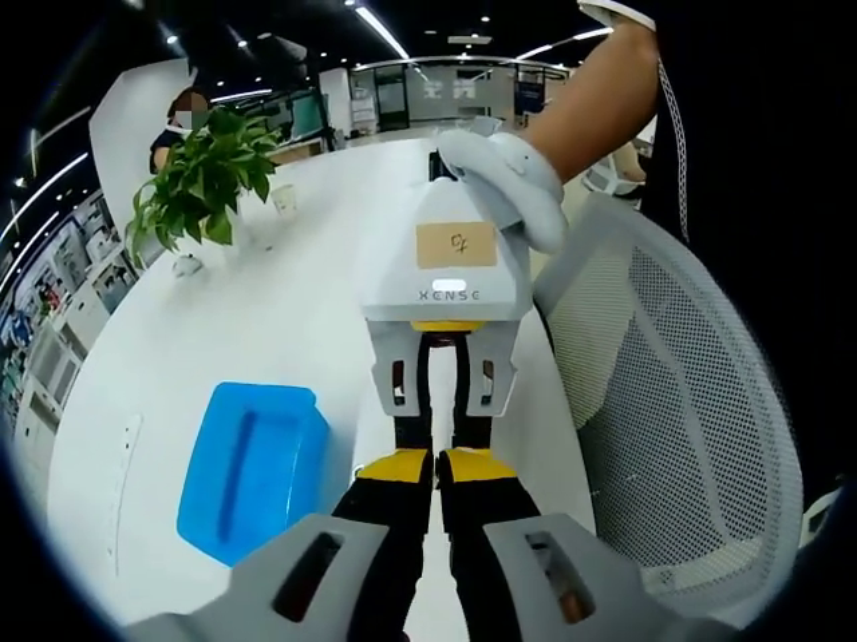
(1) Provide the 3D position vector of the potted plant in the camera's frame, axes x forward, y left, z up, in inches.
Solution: 13.5, 15.3, 11.6
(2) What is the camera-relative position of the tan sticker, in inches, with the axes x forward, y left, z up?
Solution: 3.4, -0.1, 0.9
